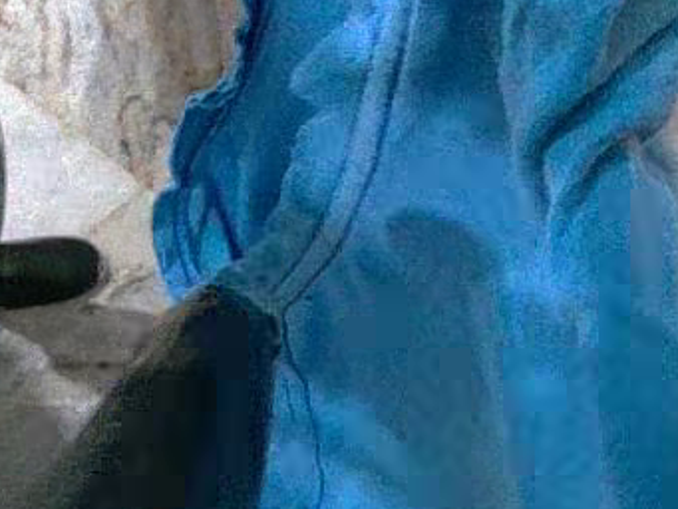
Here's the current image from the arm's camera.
<question>Report the depth value at point column 601, row 199. (in cm) Round it. Spell it out.</question>
<answer>Seven centimetres.</answer>
<question>Depth to point column 567, row 327, please. (in cm) Round it. Spell it out.</question>
<answer>Seven centimetres.</answer>
<question>How far away does point column 559, row 313 sit from the point where this was shot? (in cm) Round it. Spell it out.</question>
<answer>Seven centimetres.</answer>
<question>More than 10 centimetres between the camera and point column 673, row 265? Answer yes or no.</question>
<answer>No.</answer>
<question>Give me the depth of point column 593, row 394. (in cm) Round it. Spell it out.</question>
<answer>Six centimetres.</answer>
<question>Tell me the distance from the viewpoint to point column 420, row 66. (in cm) Round it. Spell it out.</question>
<answer>Ten centimetres.</answer>
